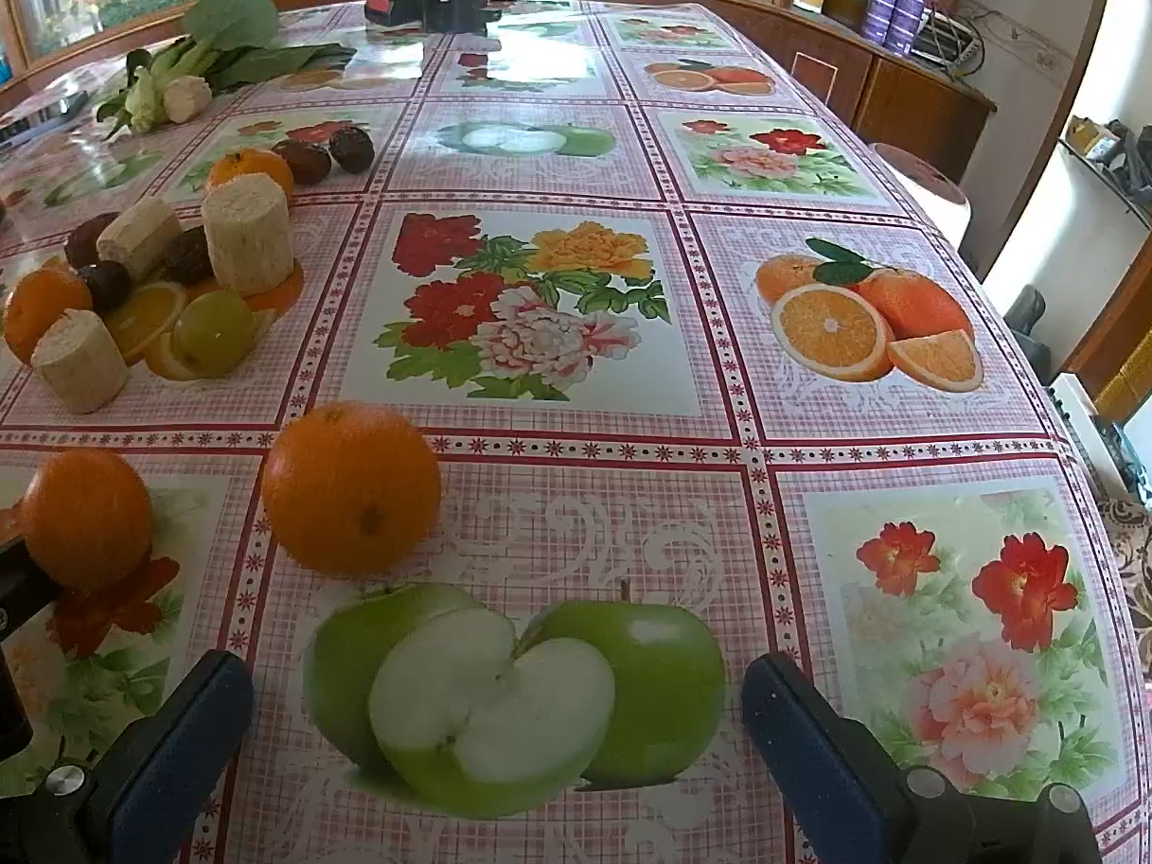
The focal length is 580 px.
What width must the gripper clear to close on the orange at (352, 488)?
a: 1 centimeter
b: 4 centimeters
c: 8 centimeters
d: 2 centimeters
b: 4 centimeters
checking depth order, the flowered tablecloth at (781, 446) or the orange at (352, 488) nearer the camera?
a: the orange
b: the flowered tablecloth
a: the orange
